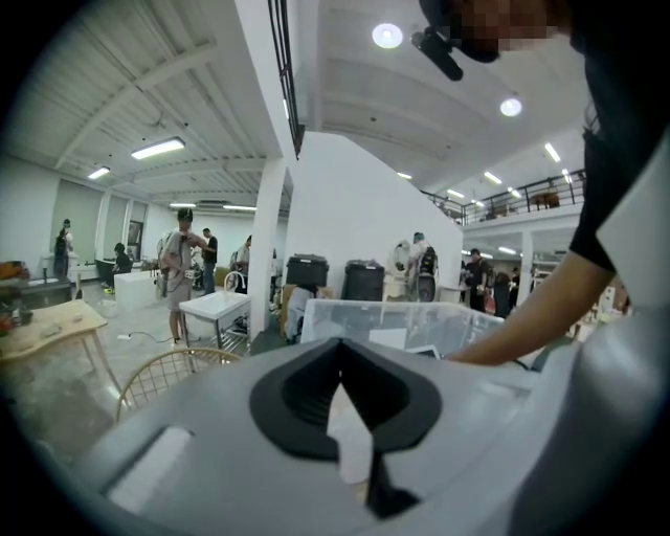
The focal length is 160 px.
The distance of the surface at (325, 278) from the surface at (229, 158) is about 2.6 m.
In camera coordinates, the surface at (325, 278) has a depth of 2.2 m.
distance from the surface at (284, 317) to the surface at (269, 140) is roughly 2.1 m
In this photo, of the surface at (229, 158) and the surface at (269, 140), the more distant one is the surface at (229, 158).
